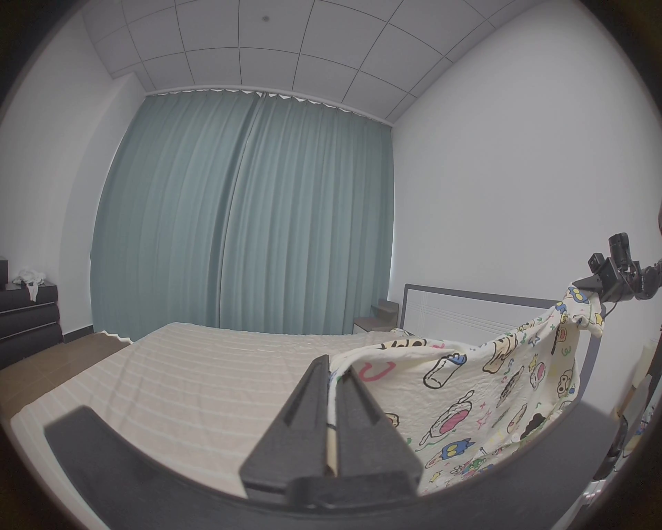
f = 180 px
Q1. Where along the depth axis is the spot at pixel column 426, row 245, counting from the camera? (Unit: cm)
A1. 141

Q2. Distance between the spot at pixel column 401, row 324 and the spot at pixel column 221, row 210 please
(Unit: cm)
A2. 195

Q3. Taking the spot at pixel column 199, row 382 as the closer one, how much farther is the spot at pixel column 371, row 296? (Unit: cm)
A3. 130

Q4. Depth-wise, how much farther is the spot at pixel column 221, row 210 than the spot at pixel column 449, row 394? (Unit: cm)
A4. 131

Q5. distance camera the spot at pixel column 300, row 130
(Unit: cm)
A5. 162

